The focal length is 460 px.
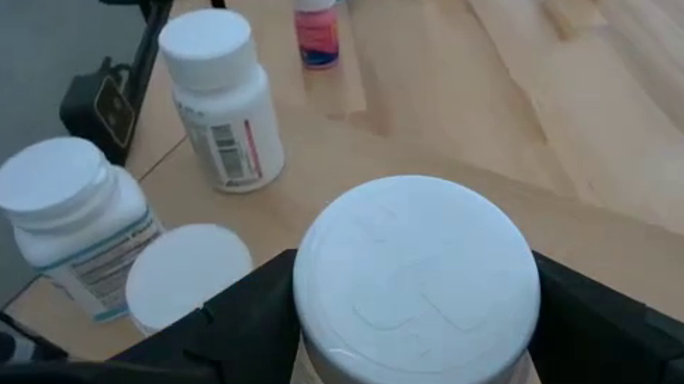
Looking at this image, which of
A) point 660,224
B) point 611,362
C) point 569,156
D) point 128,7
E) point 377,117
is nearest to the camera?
point 611,362

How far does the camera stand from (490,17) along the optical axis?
1.579 ft

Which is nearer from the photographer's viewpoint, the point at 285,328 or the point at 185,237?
the point at 285,328

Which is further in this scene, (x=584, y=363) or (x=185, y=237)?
(x=185, y=237)

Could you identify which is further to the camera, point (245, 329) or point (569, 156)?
point (569, 156)

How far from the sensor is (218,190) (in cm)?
28.1

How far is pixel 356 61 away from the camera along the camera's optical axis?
438mm

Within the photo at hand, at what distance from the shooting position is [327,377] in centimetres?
8.7

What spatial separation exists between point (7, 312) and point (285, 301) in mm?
222

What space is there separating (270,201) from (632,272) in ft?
0.660

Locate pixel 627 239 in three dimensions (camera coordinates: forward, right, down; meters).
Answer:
(0.240, 0.157, 0.026)

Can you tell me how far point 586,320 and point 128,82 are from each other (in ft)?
1.445

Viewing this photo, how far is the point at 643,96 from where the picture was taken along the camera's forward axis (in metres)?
0.385

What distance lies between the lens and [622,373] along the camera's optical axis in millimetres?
64

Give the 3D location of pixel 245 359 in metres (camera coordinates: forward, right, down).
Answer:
(0.068, -0.014, 0.025)

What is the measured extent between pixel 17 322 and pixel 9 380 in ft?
0.806

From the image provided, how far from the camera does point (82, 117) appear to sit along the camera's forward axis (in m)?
0.328

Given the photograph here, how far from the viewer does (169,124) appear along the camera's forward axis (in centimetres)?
39.2

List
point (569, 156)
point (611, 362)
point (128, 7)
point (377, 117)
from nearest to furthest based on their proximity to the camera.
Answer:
point (611, 362) → point (569, 156) → point (377, 117) → point (128, 7)

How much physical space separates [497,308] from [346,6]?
0.482m

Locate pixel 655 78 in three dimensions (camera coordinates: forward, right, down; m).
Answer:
(0.402, 0.290, -0.106)

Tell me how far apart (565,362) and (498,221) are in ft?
0.097

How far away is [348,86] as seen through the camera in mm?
414
